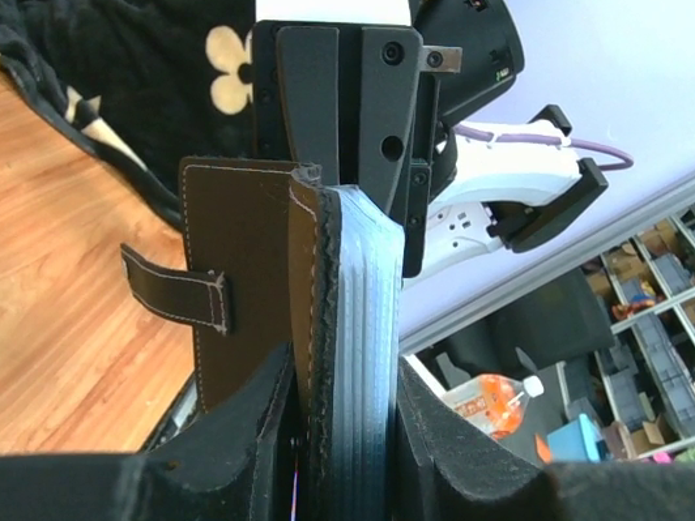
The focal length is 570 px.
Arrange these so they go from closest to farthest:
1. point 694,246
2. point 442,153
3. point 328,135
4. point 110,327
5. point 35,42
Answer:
1. point 328,135
2. point 442,153
3. point 110,327
4. point 35,42
5. point 694,246

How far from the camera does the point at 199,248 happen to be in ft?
0.65

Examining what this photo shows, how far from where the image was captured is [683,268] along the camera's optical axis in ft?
17.32

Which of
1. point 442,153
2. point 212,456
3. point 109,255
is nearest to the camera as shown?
point 212,456

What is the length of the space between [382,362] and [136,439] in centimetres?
49.0

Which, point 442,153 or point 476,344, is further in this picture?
point 476,344

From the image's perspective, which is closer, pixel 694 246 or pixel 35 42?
pixel 35 42

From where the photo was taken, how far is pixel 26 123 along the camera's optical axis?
2.027ft

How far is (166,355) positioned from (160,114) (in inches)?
10.87

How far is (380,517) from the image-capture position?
0.10 m

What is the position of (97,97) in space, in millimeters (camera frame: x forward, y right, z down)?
(659, -289, -188)

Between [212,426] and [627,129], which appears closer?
[212,426]

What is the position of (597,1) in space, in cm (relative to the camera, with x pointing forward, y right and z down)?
(72.5, 31.9, -33.0)

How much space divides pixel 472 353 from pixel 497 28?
7.825 ft

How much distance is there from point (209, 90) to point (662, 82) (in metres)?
0.59

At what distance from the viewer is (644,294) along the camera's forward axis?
533.3 centimetres

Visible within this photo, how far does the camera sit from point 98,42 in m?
0.64

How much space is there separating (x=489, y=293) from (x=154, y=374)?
0.57 metres

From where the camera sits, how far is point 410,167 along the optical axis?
0.746 feet

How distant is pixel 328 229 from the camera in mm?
95

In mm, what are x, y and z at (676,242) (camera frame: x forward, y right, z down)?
(5573, 3275, -180)

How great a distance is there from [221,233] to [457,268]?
0.78 meters

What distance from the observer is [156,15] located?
61.2 cm
